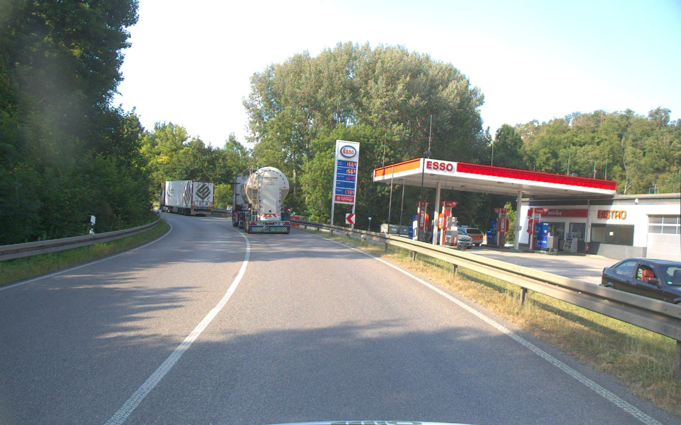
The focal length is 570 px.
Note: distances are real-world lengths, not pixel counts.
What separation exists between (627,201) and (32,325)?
40886 mm

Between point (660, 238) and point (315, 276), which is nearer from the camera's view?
point (315, 276)

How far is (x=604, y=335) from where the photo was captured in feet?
23.8

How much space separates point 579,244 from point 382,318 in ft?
134

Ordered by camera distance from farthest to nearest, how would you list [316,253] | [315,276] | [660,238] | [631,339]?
[660,238]
[316,253]
[315,276]
[631,339]

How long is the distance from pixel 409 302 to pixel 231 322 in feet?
10.6

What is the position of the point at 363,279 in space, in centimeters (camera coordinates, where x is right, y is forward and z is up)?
(39, 1289, -151)

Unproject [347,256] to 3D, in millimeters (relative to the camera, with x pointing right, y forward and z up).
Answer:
(52, 18938, -1511)

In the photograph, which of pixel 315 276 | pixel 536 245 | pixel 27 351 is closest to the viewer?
pixel 27 351

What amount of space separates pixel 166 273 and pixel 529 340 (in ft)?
30.2

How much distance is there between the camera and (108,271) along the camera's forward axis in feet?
45.3

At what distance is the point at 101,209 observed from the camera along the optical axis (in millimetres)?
27225

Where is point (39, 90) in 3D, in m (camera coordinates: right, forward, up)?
(-17.09, 31.88, 6.30)

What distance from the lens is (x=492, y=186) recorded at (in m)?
44.4

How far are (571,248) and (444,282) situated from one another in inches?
1429

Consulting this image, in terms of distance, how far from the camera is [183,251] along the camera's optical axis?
20228 millimetres

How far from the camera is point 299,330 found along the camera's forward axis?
733 centimetres

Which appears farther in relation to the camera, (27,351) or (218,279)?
(218,279)

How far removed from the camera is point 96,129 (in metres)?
37.1

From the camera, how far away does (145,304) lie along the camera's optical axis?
9174 millimetres

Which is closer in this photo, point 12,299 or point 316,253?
point 12,299

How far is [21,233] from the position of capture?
15.4 m

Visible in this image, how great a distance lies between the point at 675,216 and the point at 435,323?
35196 mm
